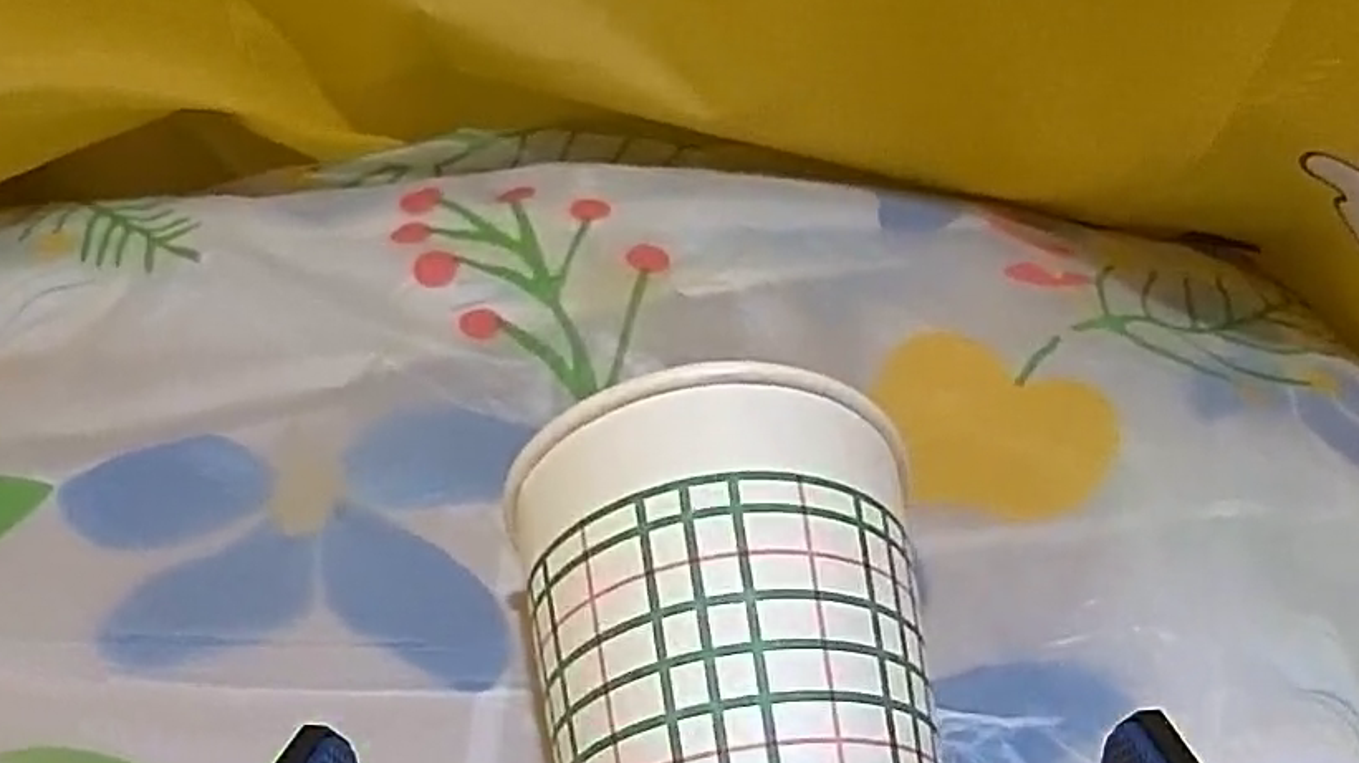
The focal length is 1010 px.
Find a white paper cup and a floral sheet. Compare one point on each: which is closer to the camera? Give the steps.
White paper cup: at (745, 707), depth ≈ 12.1 cm
Floral sheet: at (0, 608), depth ≈ 15.9 cm
Compare the depths: 12.1 < 15.9
Answer: white paper cup
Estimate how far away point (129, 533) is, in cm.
17.9
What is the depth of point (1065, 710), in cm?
18.7
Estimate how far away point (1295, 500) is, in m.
0.23
